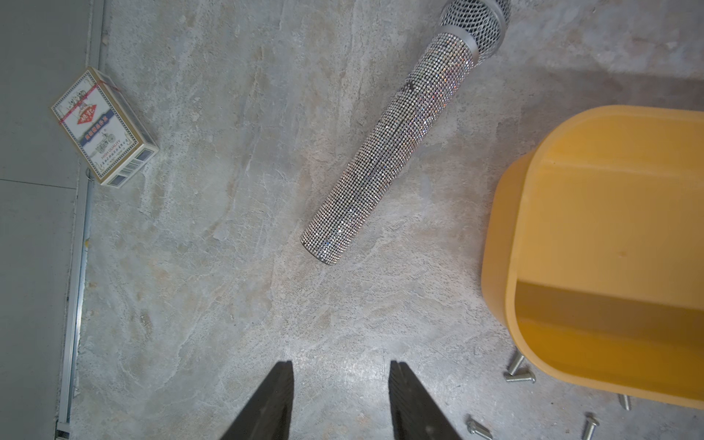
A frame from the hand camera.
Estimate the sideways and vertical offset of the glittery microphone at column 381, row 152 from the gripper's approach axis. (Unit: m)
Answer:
Right 0.029m; up 0.052m
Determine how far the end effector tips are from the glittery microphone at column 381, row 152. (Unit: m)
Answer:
Approx. 0.145m
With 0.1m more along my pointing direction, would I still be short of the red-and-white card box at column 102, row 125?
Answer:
Yes
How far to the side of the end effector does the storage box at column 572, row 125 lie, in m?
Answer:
Right 0.139m
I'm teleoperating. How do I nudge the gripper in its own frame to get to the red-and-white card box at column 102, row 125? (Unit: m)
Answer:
Left 0.223m; up 0.066m; forward 0.184m
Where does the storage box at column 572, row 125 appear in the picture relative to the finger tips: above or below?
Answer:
Above
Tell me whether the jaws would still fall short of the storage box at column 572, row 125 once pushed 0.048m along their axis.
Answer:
Yes
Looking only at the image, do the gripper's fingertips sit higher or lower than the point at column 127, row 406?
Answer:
Higher
